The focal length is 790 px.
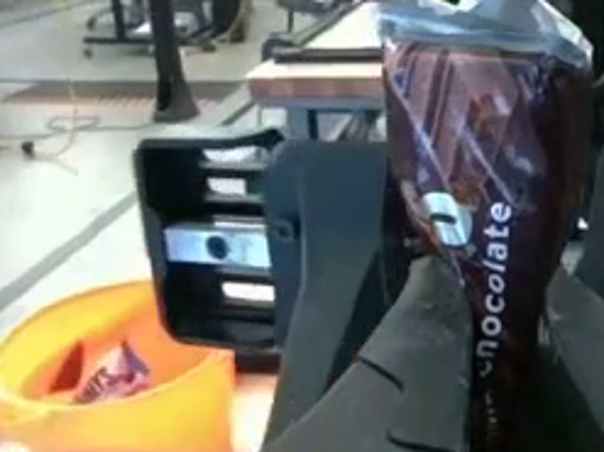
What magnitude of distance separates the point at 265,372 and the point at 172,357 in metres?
0.100

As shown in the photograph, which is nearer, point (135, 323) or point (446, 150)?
point (446, 150)

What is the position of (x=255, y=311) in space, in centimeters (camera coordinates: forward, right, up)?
(19.9, -1.0, -2.1)

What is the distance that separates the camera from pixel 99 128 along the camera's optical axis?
476.1cm

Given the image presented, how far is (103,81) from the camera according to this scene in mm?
5414

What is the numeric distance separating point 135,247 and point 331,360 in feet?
10.404

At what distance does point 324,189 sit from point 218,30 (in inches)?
218.72

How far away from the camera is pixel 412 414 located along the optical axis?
0.066 metres

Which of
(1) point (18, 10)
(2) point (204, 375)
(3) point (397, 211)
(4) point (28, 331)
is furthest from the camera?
(1) point (18, 10)

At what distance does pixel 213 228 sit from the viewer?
7.51 inches

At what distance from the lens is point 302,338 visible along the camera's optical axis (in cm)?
13.3

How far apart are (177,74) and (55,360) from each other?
438.0 cm

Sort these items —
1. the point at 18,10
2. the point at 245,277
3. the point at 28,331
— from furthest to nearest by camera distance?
the point at 18,10
the point at 28,331
the point at 245,277

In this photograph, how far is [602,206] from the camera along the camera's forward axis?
137 mm

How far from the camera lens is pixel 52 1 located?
5.856 meters

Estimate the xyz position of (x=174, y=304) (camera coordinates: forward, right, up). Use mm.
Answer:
(203, -30, -19)

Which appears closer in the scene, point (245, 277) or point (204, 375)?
point (245, 277)

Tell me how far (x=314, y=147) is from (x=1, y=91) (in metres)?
5.537

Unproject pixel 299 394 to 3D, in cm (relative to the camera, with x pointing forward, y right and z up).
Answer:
(12.2, 0.0, -2.5)

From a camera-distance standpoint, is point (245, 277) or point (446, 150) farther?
point (245, 277)

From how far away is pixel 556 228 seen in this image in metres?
0.084

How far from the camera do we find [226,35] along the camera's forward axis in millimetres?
5549

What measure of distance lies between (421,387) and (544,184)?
0.027 m
